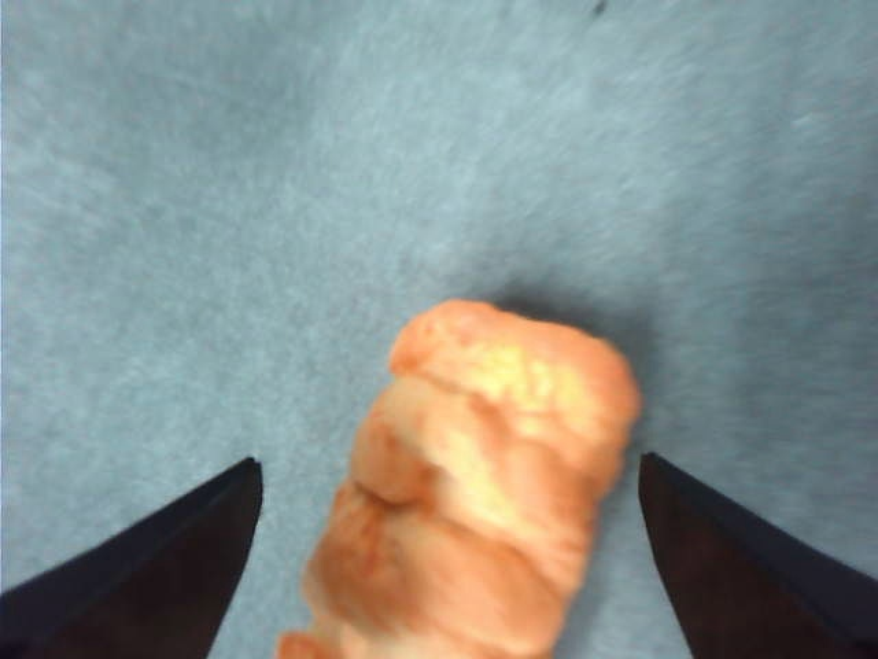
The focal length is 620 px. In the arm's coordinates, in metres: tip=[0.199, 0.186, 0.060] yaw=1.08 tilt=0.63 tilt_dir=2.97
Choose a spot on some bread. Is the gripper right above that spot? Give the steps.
Bread: at (480, 481)
Going straight down, the gripper lands at: (454, 476)
Gap right in the image: about 0.006 m
Gap up in the image: about -0.001 m
Image right, in the arm's axes = (cos(yaw), sin(yaw)) = (cos(1.08), sin(1.08)) = (0.471, 0.882)
Image up, in the arm's axes = (-sin(yaw), cos(yaw)) = (-0.882, 0.471)
Move = gap right * image right + gap up * image up = 0.006 * (0.471, 0.882) + (-0.001) * (-0.882, 0.471) = (0.004, 0.005) m
Goal = tip + move = (0.199, 0.186) + (0.004, 0.005) = (0.203, 0.191) m
Distance to move = sqrt(0.004^2 + 0.005^2) = 0.006 m
Lined up (within 0.02 m)? 0.006 < 0.02, so yes
